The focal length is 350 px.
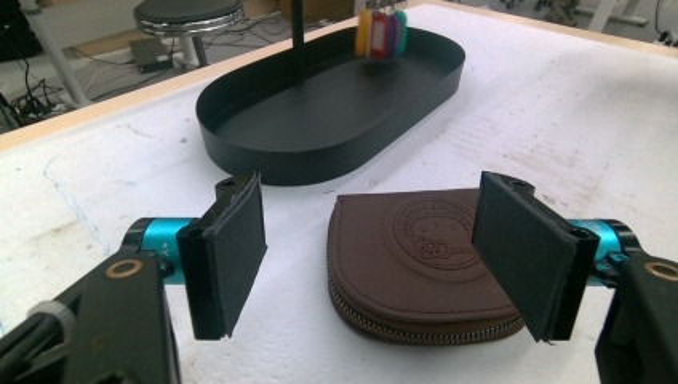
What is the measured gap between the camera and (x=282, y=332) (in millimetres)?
168

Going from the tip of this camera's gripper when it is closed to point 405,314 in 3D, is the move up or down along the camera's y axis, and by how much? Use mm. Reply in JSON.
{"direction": "down", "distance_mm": 46}

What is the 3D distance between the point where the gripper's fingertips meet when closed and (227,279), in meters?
0.050

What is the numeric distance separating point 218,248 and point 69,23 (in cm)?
180.8

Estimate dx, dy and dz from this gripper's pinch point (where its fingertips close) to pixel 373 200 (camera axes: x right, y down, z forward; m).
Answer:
(0.010, -0.001, 0.087)

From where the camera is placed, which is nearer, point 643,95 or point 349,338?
point 349,338

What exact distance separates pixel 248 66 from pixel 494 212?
0.290m

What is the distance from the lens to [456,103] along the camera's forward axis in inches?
13.33

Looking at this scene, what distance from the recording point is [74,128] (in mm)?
305

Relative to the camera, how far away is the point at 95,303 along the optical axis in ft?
0.188

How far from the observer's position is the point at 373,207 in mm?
196

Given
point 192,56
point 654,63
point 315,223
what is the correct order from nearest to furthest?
point 315,223 < point 654,63 < point 192,56

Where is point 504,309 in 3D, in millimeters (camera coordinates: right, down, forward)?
(72, 51, 149)

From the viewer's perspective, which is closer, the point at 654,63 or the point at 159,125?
the point at 159,125

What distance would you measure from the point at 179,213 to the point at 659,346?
233mm

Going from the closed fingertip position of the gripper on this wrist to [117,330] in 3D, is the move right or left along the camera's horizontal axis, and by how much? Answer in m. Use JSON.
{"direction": "left", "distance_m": 0.044}

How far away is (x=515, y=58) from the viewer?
1.394 feet

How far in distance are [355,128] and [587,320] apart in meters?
0.207

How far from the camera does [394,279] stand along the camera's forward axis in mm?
159

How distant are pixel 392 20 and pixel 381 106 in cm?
11.0

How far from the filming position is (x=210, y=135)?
0.246m

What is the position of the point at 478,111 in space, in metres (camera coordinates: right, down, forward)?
(0.134, -0.075, 0.328)

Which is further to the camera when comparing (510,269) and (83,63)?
(83,63)

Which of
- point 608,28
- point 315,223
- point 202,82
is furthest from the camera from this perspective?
point 608,28

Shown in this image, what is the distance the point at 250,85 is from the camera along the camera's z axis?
33.5 centimetres

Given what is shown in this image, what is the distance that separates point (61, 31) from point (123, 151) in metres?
1.558

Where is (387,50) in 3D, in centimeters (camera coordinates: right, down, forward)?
(5.6, -15.6, 38.5)
